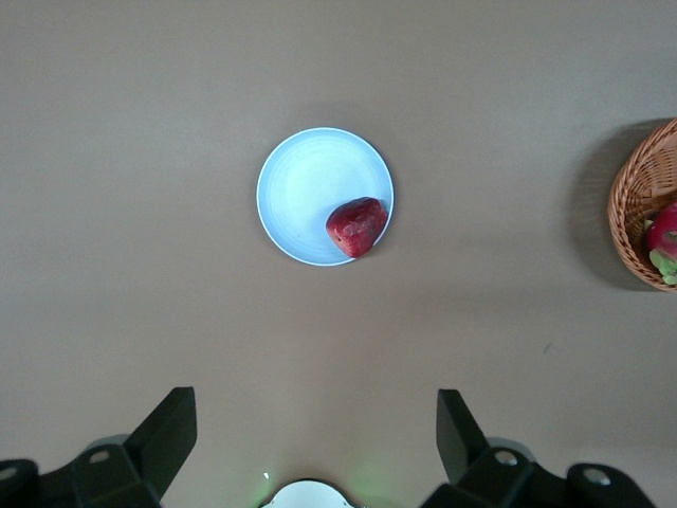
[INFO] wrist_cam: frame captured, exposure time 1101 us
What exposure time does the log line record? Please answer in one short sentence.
The recorded exposure time is 1101 us.

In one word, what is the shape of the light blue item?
Round

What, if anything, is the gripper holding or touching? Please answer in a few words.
Nothing at all

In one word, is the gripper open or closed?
Open

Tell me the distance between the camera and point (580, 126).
57.6 cm

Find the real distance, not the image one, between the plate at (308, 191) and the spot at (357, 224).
10.3 cm

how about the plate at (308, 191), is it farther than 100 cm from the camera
no

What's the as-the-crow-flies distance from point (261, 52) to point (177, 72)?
12.7 cm

